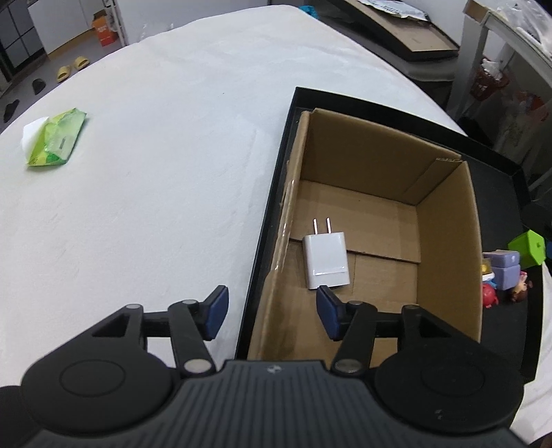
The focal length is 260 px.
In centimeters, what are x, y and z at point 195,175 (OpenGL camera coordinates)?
(-8.2, 5.7, -26.0)

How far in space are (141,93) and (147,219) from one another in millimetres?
234

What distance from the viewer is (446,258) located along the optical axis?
177 mm

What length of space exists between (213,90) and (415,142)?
0.921ft

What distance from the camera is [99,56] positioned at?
1136mm

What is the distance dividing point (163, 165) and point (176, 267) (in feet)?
0.399

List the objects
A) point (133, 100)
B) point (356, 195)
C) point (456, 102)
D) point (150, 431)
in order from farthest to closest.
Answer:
point (456, 102) → point (133, 100) → point (356, 195) → point (150, 431)

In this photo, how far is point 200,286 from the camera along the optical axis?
0.703ft

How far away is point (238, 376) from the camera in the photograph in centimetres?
5.5

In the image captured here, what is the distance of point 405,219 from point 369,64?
1.033 feet

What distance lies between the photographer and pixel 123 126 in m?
0.293

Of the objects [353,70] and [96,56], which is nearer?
[353,70]

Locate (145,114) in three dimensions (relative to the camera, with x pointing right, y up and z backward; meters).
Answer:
(-0.180, 0.163, -0.302)

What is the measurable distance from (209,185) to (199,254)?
0.075 meters

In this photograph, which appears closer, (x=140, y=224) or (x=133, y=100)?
(x=140, y=224)

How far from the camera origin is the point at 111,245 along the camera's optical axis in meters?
0.225

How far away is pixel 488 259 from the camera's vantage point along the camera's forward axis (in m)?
0.215

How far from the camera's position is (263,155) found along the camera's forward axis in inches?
10.76

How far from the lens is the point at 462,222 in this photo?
0.163 metres

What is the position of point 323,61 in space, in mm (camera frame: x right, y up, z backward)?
(85, 285, -362)

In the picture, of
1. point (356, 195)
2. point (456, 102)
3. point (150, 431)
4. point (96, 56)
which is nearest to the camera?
point (150, 431)

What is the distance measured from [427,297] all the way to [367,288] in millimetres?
57

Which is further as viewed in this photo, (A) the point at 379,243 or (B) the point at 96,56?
(B) the point at 96,56
